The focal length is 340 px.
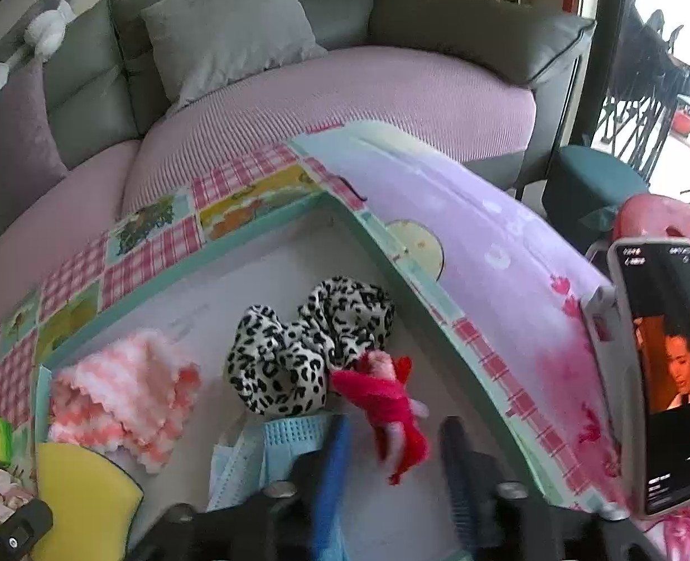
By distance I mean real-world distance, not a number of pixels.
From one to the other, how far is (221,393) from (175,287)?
0.312 ft

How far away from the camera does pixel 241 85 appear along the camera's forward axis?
0.648 metres

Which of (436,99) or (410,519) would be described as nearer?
(410,519)

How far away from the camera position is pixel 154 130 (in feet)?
2.164

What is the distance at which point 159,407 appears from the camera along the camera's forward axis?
0.173m

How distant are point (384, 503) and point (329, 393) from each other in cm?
5.9

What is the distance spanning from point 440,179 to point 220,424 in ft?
0.851

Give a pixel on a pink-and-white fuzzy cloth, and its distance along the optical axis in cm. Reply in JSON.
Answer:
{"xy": [124, 394], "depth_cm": 17.4}

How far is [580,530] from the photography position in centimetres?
5.0

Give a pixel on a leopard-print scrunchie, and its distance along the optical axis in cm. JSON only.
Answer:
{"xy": [302, 344], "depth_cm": 15.3}

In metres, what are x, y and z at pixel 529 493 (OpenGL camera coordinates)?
(0.045, -0.052, -0.064)

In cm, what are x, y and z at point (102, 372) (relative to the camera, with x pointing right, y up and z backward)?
(-15.4, -4.8, -17.0)

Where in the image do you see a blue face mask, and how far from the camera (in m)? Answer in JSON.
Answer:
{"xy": [285, 437], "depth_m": 0.134}

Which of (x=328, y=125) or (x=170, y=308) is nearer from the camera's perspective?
(x=170, y=308)

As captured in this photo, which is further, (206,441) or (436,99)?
(436,99)

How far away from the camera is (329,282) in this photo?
194 mm

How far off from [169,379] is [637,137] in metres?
1.717

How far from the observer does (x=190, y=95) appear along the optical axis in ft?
2.143

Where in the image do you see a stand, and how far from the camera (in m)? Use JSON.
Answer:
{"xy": [601, 337], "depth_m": 0.175}

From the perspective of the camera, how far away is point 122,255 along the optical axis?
31.7cm

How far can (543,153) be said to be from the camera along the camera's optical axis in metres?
0.718

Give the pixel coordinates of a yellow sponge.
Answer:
[85,506]
